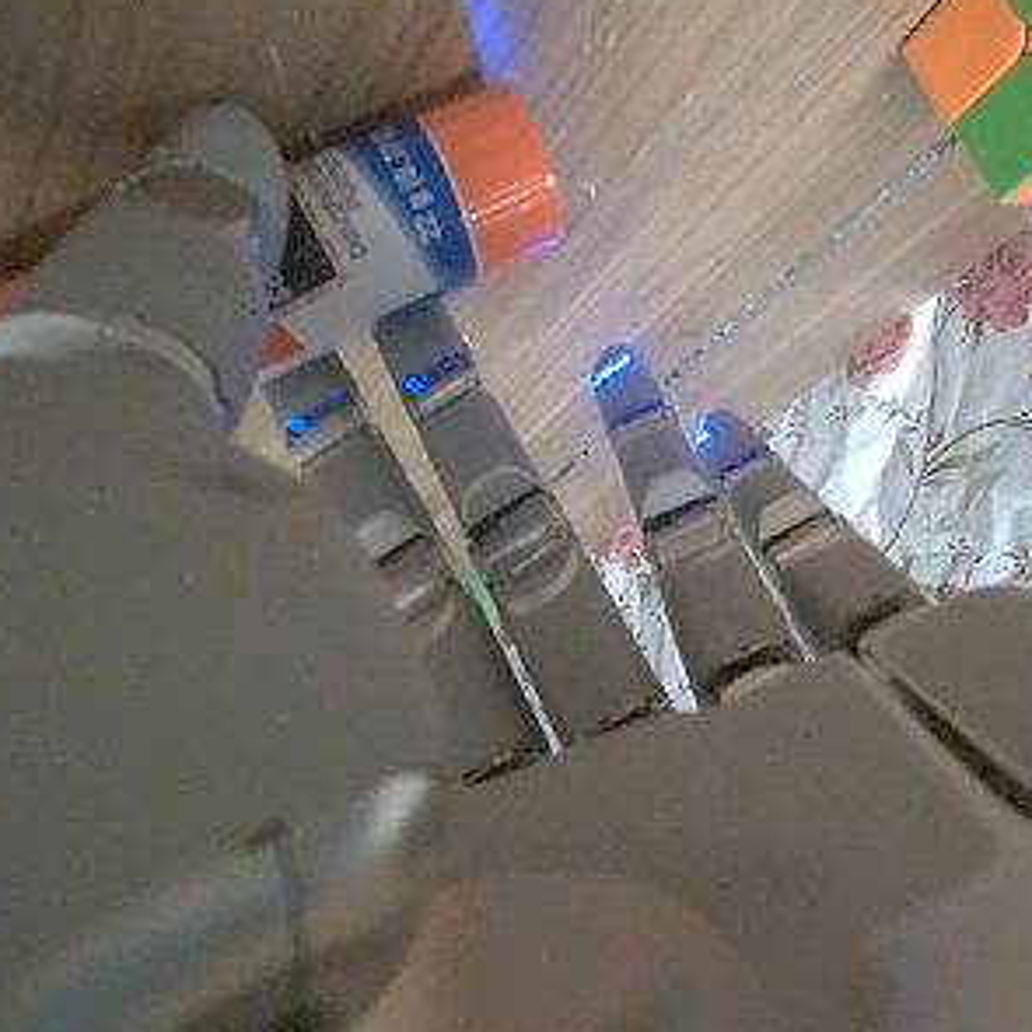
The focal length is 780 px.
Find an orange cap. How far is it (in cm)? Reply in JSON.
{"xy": [481, 127], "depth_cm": 12.9}
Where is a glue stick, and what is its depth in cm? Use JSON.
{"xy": [428, 204], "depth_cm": 12.7}
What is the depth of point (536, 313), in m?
0.234
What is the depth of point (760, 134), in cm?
21.2
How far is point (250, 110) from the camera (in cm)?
12.0
